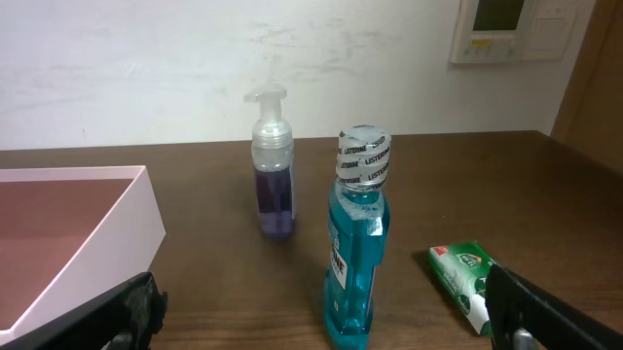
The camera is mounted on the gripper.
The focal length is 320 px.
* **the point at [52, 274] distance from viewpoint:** 0.316 m
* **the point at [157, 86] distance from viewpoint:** 0.561 m
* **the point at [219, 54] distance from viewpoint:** 0.546 m
